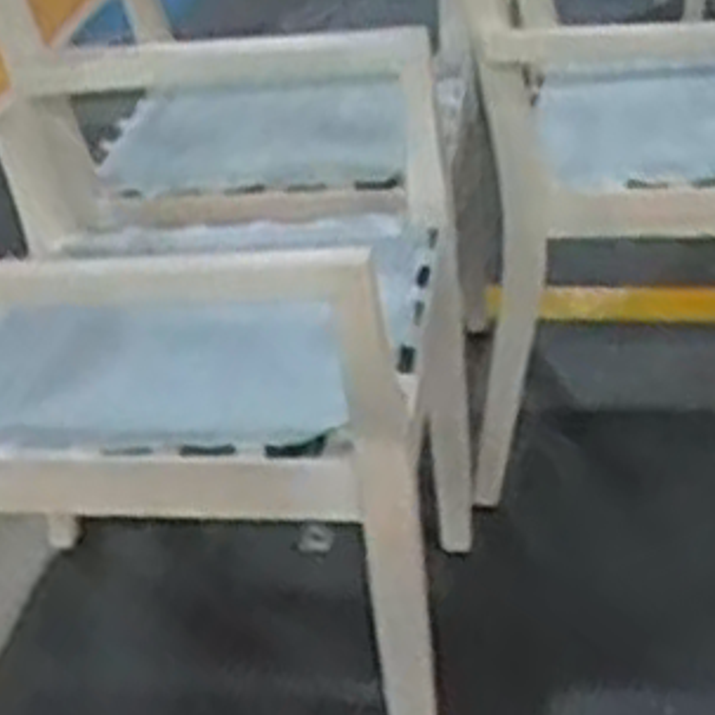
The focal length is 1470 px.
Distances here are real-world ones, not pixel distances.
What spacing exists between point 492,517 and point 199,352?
0.732m

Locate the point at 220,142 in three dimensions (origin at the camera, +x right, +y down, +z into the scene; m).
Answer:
(-0.194, -0.304, 2.082)

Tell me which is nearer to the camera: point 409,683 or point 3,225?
point 409,683

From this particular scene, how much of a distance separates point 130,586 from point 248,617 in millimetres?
140

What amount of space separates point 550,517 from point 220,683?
47.9 centimetres

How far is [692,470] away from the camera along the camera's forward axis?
187.4cm

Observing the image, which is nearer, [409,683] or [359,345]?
[359,345]

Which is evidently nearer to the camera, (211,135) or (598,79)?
(598,79)

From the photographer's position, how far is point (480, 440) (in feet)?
6.251

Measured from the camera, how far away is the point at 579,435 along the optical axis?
195.8cm

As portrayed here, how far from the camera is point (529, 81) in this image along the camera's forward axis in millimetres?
1765

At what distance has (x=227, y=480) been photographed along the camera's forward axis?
1.186m

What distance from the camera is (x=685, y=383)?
2067mm

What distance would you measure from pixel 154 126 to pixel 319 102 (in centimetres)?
26.3

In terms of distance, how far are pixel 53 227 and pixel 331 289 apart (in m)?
0.688

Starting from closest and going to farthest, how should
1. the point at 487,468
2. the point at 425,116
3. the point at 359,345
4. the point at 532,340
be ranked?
1. the point at 359,345
2. the point at 425,116
3. the point at 487,468
4. the point at 532,340

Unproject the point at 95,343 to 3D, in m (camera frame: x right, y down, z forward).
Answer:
(-0.224, -0.012, 1.246)

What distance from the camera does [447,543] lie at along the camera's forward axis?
5.703 feet

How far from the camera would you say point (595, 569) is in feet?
5.728

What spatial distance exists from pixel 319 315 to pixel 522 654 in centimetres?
70.5

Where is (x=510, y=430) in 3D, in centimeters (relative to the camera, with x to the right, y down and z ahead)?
(19.9, 9.6, 193.5)

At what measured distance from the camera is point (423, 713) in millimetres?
1321

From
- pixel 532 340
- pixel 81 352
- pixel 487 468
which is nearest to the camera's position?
pixel 81 352
